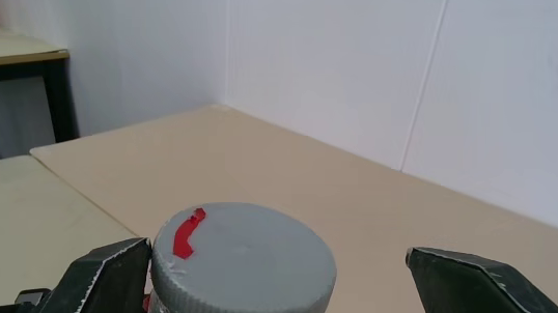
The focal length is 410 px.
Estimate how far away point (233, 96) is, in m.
0.802
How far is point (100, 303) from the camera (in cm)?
6.8
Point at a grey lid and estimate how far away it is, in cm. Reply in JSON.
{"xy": [256, 278], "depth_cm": 8.1}
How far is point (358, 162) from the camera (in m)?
0.632
